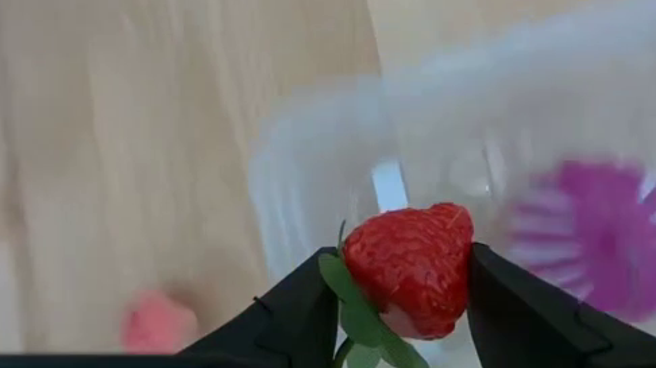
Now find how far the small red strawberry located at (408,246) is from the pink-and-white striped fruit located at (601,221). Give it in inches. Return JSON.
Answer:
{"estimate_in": 2.9}
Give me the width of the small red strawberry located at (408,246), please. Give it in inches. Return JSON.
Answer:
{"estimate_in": 1.0}
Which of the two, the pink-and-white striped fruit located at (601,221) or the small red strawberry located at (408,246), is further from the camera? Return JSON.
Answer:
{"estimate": "pink-and-white striped fruit"}
